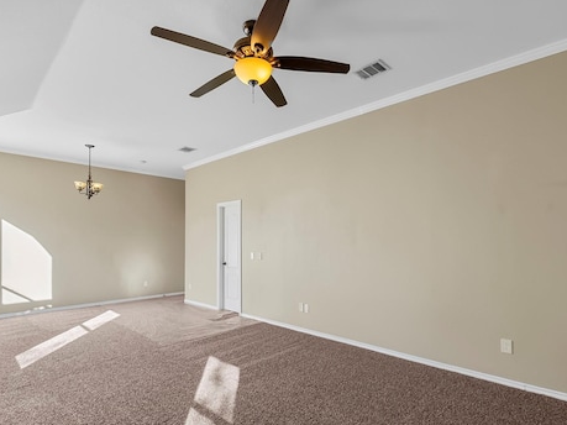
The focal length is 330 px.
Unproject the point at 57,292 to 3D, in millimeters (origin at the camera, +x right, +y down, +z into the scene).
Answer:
(-4580, 1630, 6458)

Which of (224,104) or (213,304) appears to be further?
(213,304)

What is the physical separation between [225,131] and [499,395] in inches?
187

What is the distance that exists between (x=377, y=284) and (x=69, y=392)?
11.3 ft

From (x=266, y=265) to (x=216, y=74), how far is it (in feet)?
10.3

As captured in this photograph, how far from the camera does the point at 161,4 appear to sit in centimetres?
246

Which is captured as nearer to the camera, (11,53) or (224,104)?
(11,53)

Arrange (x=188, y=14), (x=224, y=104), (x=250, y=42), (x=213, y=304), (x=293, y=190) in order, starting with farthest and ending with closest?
(x=213, y=304) > (x=293, y=190) > (x=224, y=104) > (x=188, y=14) > (x=250, y=42)

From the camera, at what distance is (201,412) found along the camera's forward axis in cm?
255

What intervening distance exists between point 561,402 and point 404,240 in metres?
1.96

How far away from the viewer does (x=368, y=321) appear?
13.4 feet

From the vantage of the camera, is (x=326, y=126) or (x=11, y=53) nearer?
(x=11, y=53)

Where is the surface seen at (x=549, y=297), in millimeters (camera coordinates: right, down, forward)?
(2352, 758, 2863)

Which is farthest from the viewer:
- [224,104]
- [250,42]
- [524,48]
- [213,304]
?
[213,304]

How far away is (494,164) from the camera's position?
3262mm

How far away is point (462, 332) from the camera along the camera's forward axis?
10.9 feet

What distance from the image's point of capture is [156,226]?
8.15 m

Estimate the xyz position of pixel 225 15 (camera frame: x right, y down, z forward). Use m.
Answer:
(-0.44, -1.48, 2.57)

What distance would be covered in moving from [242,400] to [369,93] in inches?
140

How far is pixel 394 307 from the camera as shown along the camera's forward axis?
3853 millimetres

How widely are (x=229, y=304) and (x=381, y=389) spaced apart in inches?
159

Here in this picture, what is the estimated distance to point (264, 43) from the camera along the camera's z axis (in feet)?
7.00

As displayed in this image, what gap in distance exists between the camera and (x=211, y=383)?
3.08 m
